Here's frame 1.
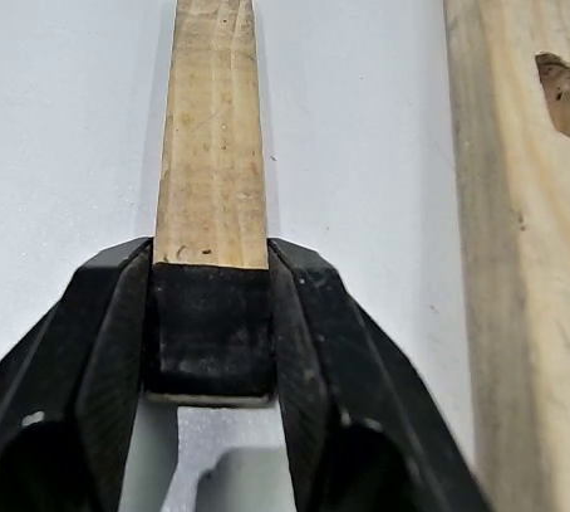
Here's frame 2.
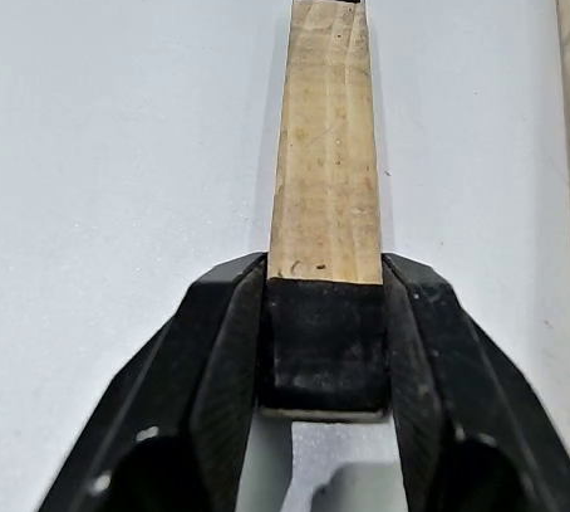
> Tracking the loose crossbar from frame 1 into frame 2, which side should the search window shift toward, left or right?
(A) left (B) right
B
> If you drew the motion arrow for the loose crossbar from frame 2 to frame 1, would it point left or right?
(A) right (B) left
B
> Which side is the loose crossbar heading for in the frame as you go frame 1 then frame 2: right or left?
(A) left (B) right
B
